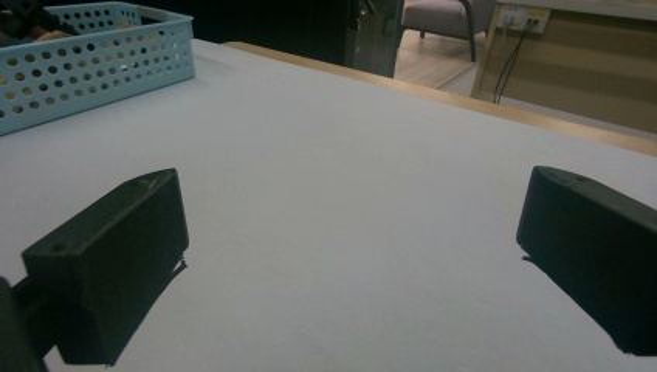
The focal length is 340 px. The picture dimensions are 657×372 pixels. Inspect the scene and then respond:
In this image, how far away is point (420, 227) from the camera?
10.44 inches

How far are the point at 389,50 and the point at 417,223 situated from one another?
206.5 cm

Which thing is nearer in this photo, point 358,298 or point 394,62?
point 358,298

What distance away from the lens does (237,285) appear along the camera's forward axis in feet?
0.703

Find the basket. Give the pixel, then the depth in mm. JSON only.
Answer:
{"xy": [85, 59], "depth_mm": 386}

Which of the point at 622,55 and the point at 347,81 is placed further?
the point at 622,55

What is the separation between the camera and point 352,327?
0.634ft

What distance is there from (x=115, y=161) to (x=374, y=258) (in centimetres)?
26.3

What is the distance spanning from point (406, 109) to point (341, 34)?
131.6 centimetres

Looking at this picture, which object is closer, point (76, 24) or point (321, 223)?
point (321, 223)

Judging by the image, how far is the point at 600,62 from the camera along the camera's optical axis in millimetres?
1288

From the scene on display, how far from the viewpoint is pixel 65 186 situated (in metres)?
0.287

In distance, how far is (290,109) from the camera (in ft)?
1.448

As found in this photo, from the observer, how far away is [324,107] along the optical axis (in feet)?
1.484

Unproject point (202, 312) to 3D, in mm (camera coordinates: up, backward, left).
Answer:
(-75, -199, 74)

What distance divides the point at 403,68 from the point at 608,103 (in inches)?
67.55

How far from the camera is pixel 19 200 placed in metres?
0.269

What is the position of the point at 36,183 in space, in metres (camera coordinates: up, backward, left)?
(0.002, -0.288, 0.251)
